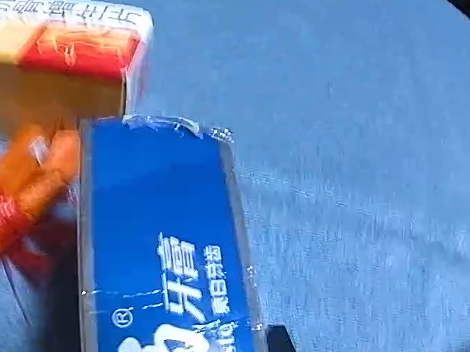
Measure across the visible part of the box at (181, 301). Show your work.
Actual size ≈ 3.8 cm
Opposite edges: (81, 309), (255, 296)
Apparent size = sqrt((255 - 81)^2 + (309 - 296)^2) = 174 px
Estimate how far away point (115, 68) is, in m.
0.137
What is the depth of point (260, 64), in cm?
22.5
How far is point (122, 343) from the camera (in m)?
0.086
